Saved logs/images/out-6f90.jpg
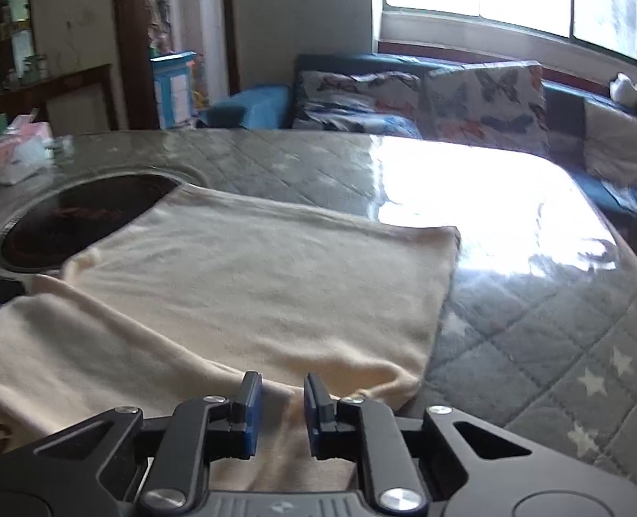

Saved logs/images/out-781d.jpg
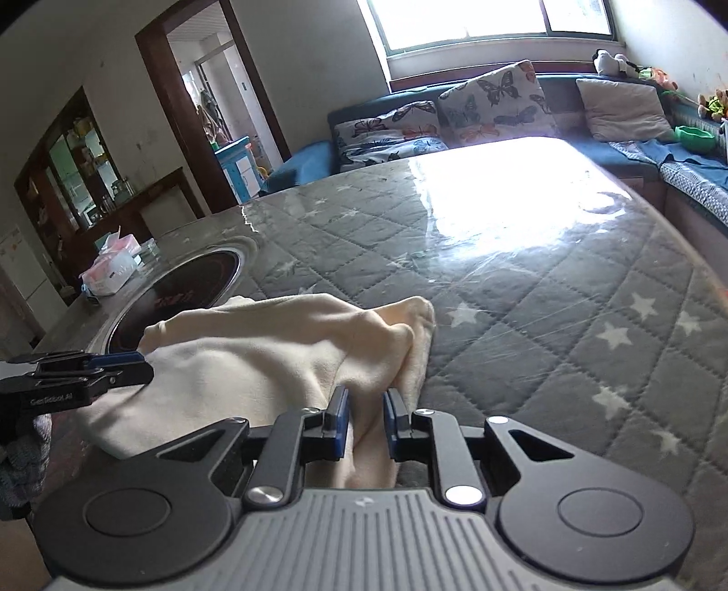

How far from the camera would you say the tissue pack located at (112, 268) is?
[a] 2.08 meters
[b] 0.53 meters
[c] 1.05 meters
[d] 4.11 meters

b

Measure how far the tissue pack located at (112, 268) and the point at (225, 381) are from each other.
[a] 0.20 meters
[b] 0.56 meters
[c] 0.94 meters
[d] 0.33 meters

b

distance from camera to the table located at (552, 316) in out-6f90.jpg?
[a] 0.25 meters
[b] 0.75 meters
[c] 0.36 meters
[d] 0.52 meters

a

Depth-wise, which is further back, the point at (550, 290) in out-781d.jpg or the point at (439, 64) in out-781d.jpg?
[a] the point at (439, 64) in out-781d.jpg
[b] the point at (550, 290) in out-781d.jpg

a

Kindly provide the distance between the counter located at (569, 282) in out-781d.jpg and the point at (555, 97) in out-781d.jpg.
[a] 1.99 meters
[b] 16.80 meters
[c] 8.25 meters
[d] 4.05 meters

a

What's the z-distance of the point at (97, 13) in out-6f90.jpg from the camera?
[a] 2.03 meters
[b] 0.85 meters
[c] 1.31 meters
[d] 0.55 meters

a

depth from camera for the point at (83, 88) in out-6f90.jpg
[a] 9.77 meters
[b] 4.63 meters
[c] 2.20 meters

c

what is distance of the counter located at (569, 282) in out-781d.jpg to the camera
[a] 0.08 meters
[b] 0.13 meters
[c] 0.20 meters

c

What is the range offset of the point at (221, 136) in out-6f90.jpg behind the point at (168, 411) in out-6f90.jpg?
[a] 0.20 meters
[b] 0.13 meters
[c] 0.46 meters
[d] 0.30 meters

c

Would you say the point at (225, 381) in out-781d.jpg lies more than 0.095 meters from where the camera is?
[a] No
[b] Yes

b

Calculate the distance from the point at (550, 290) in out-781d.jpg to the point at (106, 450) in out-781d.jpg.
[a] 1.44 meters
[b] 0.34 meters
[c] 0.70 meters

b

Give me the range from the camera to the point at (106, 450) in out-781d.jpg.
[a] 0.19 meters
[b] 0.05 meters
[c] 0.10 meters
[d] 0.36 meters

a

